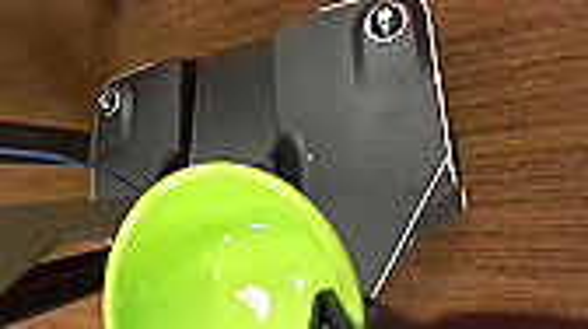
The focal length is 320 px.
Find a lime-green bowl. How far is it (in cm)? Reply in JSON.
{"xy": [222, 253], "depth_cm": 16.9}
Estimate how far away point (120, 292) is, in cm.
14.6
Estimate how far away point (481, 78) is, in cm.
54.8
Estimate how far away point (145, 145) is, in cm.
59.1
